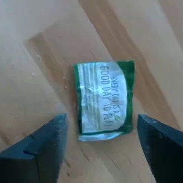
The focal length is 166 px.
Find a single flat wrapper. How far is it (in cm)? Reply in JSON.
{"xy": [104, 99], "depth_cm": 10.9}
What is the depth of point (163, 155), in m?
0.076
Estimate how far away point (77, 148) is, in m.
0.111
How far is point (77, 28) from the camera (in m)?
0.103
